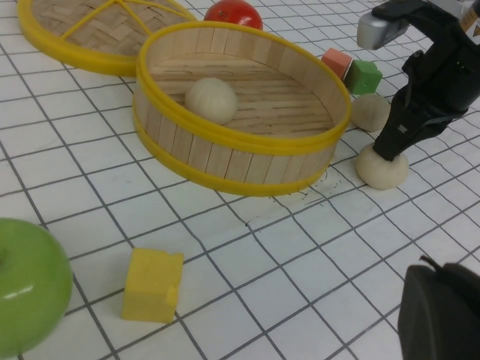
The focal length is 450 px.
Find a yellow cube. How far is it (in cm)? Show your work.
Position in the image: (150, 293)
Edge pixels: (147, 321), (157, 250)
Span in the image = sqrt((157 - 147)^2 + (321 - 250)^2) = 72 px
True span ≈ 4.7 cm
Distance from the camera = focal length * true span / span in the image = 450 * 4.7 / 72 = 29.4 cm
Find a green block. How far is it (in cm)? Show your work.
Position in the image: (364, 75)
Edge pixels: (348, 71), (377, 85)
Span in the image = sqrt((377 - 348)^2 + (85 - 71)^2) = 32 px
True span ≈ 4.6 cm
Distance from the camera = focal length * true span / span in the image = 450 * 4.6 / 32 = 64.7 cm
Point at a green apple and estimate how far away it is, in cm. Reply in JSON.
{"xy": [4, 273], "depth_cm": 23.5}
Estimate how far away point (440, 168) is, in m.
0.560
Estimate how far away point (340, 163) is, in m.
0.507
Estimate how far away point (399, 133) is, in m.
0.427
